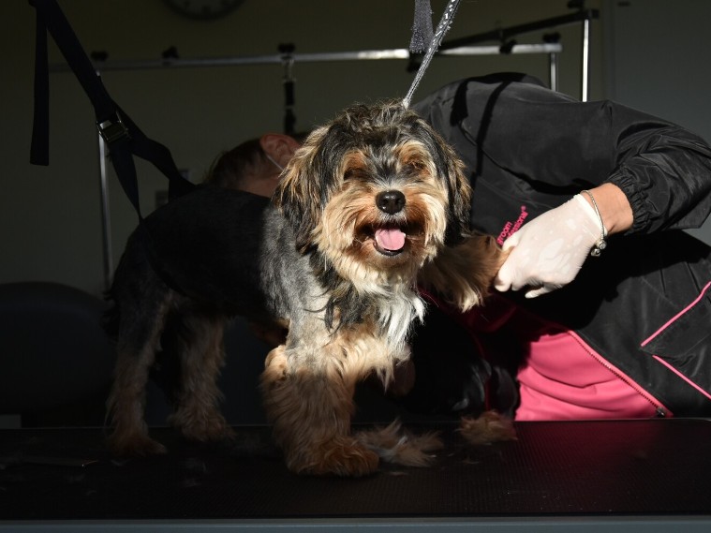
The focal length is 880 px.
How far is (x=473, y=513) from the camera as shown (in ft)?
4.96

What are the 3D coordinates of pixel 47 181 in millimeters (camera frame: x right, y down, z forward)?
(-2039, -564, 5815)

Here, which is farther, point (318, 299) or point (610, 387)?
point (610, 387)

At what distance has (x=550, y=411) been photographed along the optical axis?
2.77 m

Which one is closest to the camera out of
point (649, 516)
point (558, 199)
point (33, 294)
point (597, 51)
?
point (649, 516)

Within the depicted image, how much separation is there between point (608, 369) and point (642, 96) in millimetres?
3598

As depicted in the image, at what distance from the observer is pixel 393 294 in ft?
6.34

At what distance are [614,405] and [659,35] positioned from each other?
3.78m

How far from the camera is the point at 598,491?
165 centimetres

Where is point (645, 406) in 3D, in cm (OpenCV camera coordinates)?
(83, 40, 250)

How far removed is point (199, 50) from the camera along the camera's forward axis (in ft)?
18.8

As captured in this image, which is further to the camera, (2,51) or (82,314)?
(2,51)

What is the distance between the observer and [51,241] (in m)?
5.83

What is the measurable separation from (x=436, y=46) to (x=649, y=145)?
22.0 inches

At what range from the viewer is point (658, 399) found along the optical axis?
7.90 ft

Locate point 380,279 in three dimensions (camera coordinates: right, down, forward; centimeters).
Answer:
(5, 3, 190)

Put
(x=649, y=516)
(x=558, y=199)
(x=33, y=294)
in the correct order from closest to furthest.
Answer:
1. (x=649, y=516)
2. (x=558, y=199)
3. (x=33, y=294)

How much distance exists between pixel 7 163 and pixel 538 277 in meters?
4.71

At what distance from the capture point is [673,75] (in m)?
5.61

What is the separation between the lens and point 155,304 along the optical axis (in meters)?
2.26

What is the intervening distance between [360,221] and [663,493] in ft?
2.55

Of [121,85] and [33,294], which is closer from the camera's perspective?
[33,294]

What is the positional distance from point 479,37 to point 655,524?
3.16 m
